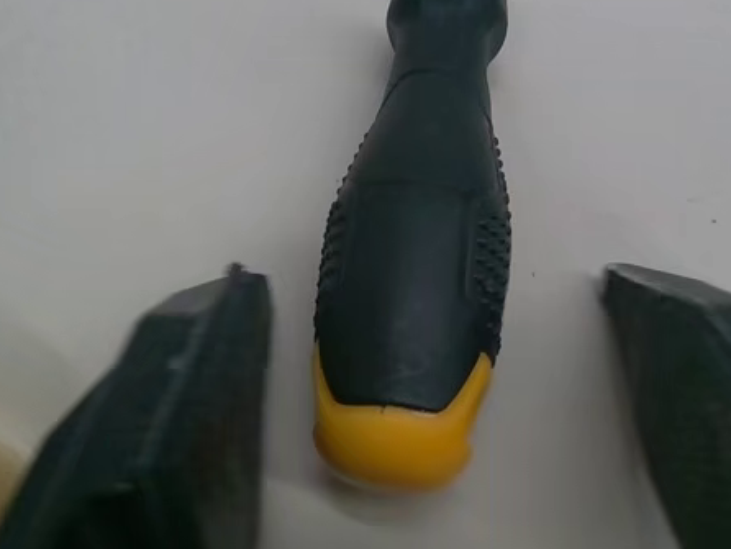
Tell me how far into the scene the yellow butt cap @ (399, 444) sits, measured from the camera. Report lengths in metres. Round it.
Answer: 0.07 m
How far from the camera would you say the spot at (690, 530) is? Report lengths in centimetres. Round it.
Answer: 7 cm
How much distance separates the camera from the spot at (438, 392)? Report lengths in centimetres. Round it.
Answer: 7 cm
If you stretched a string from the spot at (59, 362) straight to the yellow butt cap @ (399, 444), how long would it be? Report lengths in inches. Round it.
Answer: 2 in
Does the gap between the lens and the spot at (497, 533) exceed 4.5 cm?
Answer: Yes
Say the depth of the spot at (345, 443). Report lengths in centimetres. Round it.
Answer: 7 cm
